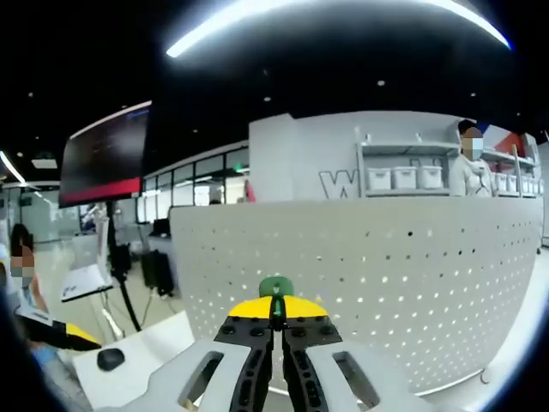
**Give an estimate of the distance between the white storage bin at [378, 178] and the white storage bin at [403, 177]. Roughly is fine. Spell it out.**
twelve inches

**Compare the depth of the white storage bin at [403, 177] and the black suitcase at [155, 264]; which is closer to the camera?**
the white storage bin

